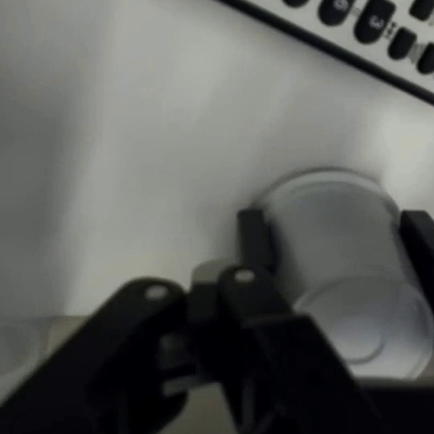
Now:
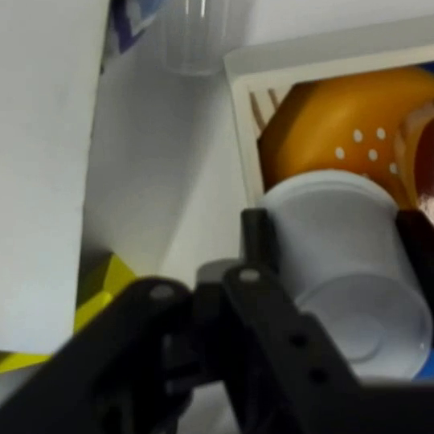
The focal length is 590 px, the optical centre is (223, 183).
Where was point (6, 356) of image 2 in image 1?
out of view
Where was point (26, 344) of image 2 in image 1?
out of view
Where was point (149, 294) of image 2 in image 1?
on the gripper
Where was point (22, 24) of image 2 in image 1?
out of view
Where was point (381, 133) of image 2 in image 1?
out of view
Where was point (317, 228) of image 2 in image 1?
moved
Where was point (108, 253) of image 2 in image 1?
out of view
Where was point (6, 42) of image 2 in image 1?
out of view
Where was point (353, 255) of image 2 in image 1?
moved
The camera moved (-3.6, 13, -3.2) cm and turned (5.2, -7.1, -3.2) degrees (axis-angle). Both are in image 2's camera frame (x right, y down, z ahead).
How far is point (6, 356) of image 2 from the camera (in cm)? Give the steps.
Same point in image 1: out of view, so can't triangulate
Depth by eye: about 22.5 cm
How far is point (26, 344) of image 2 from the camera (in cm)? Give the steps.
Same point in image 1: out of view, so can't triangulate
Depth by eye: about 21.1 cm
